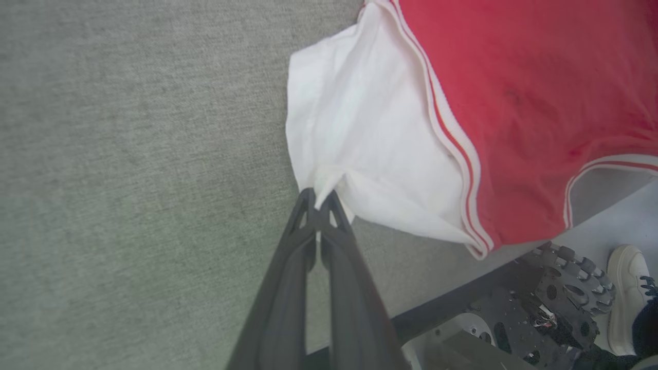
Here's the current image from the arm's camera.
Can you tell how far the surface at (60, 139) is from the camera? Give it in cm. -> about 10.0cm
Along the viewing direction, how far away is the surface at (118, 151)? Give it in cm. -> about 10.5cm
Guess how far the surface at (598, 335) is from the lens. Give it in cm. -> about 41.5cm
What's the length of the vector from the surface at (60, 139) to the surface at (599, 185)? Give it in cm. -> about 34.9cm
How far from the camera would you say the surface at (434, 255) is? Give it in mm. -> about 156mm
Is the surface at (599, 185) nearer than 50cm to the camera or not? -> yes
